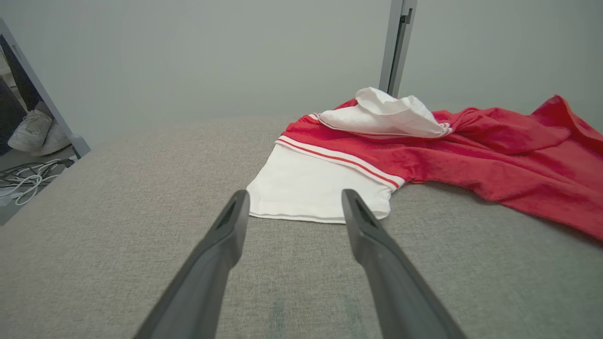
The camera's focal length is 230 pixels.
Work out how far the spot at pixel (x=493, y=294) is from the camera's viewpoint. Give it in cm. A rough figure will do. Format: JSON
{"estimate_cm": 15}
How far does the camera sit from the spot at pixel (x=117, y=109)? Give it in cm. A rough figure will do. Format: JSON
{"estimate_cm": 67}
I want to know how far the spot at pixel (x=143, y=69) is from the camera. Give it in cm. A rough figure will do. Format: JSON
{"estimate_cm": 61}
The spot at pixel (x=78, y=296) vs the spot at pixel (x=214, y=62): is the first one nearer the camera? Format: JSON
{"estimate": true}
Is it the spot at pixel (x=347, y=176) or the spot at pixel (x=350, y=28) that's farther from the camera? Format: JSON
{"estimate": "spot at pixel (x=350, y=28)"}
